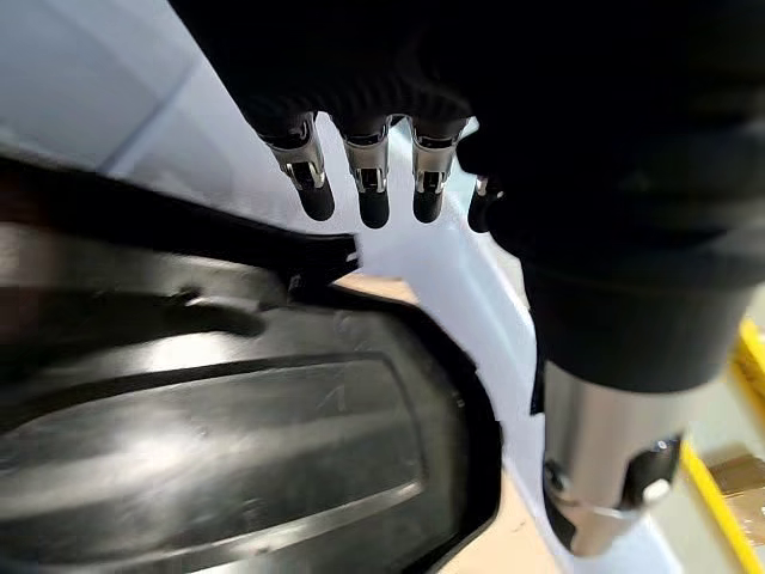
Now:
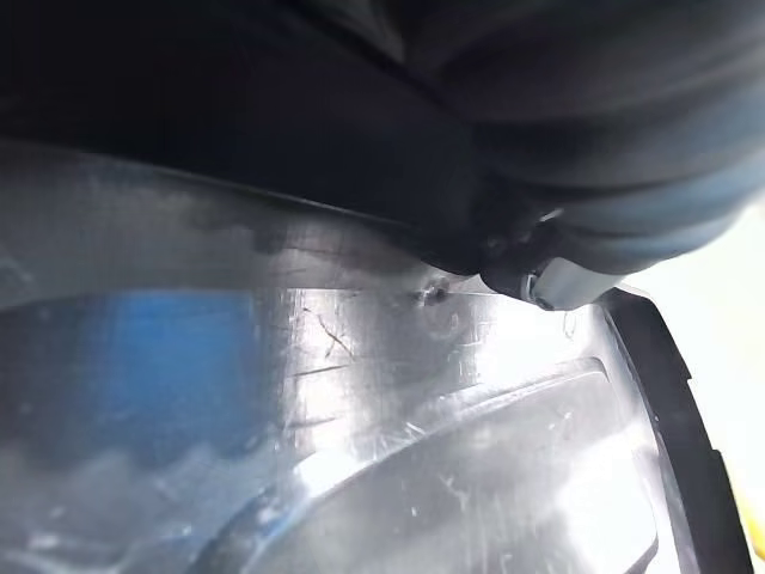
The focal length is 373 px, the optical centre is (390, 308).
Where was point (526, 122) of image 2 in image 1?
on the gripper
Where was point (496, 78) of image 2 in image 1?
on the gripper
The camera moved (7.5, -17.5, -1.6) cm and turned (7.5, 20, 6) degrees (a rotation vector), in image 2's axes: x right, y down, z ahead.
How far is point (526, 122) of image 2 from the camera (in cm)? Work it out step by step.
Match in image 1: it moves with the camera, so can't triangulate
Estimated depth ≈ 6.0 cm
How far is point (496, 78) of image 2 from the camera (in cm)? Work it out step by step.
Match in image 1: it moves with the camera, so can't triangulate
Estimated depth ≈ 5.6 cm
